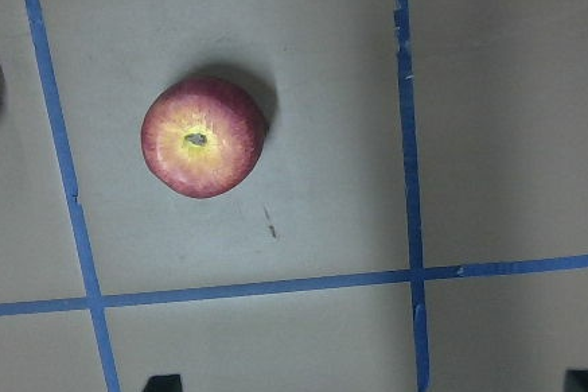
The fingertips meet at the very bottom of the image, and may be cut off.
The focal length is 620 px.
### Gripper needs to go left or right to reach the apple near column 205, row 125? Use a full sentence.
To bring the tool in line with the apple near column 205, row 125, nudge it left.

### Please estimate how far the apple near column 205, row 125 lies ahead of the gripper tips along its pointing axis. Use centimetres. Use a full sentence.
Ignoring sideways offset, the apple near column 205, row 125 is ahead of the fingertips along the gripper's axis by 21.5 centimetres.

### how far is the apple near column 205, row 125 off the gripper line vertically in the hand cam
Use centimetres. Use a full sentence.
The vertical component of the apple near column 205, row 125's offset from the gripper axis, in the wrist image, is 5.4 centimetres up.

